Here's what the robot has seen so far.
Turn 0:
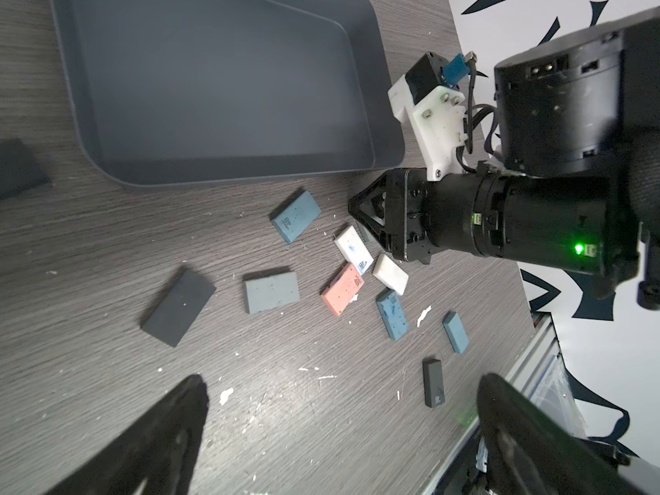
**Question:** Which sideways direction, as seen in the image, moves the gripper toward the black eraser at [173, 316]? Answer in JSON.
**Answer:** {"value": "left"}

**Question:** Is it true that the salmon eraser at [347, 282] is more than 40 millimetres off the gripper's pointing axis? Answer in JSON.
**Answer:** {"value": true}

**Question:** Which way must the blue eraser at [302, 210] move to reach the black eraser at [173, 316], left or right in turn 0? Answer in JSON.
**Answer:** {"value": "left"}

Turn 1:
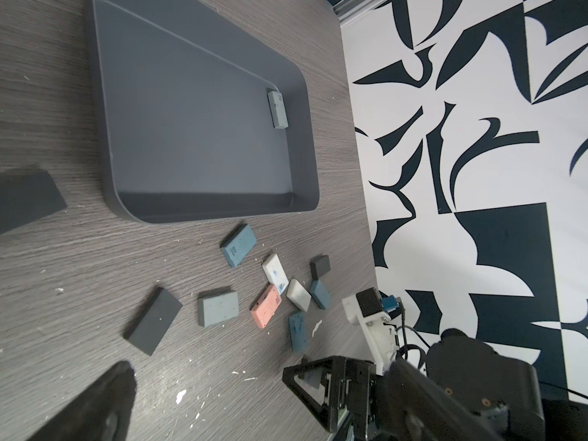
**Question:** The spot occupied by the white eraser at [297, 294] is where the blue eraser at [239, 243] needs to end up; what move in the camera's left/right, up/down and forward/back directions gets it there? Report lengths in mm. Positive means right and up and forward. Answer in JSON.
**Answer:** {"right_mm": 77, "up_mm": -72, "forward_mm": 78}

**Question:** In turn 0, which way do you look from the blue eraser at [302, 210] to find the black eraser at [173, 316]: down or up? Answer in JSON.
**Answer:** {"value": "down"}

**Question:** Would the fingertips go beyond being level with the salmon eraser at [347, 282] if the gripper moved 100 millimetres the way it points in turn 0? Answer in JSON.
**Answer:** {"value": false}

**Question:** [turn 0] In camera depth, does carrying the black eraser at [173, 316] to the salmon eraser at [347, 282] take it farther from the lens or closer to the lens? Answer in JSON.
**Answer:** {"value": "farther"}

